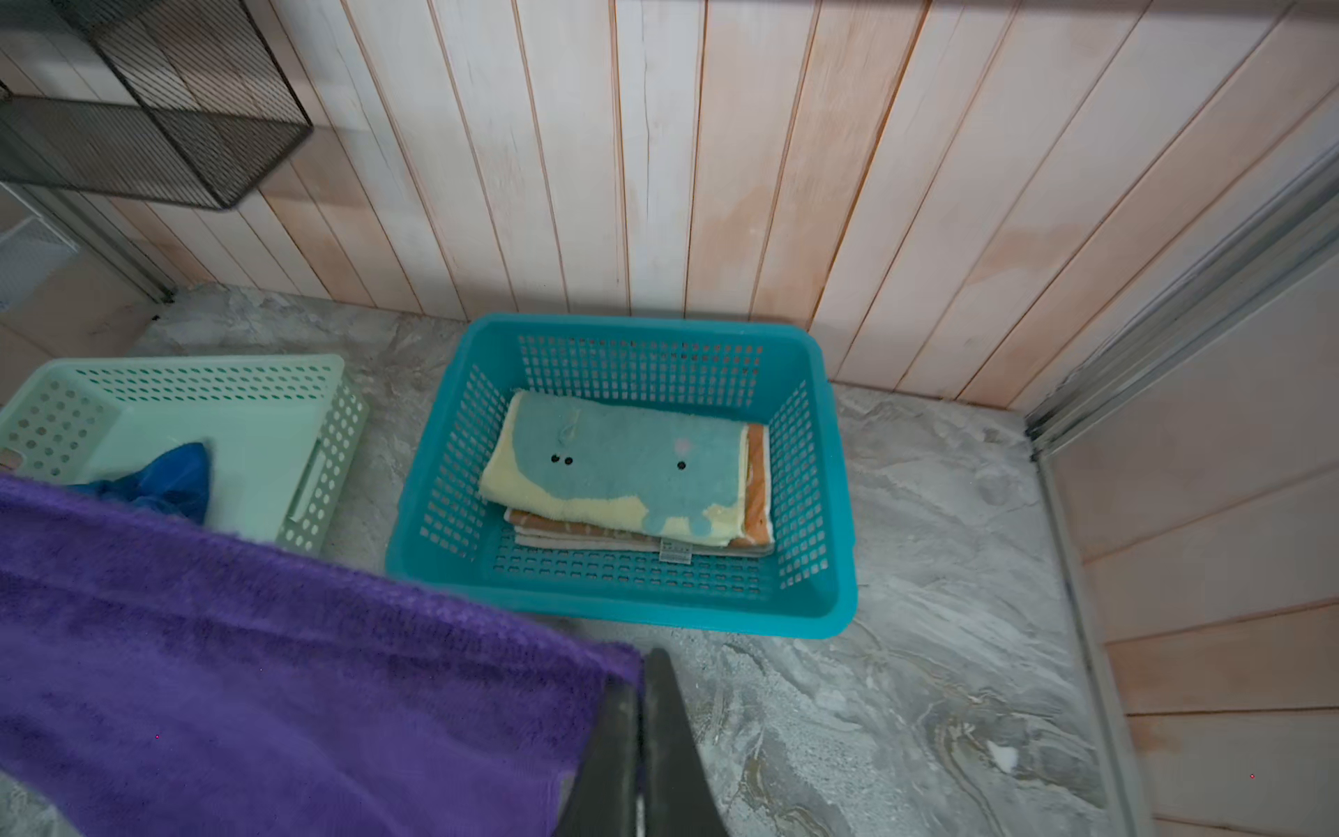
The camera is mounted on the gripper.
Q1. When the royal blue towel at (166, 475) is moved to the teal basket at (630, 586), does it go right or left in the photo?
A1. Right

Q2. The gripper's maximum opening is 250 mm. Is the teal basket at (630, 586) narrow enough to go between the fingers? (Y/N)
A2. N

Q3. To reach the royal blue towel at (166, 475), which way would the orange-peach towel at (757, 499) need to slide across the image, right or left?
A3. Left

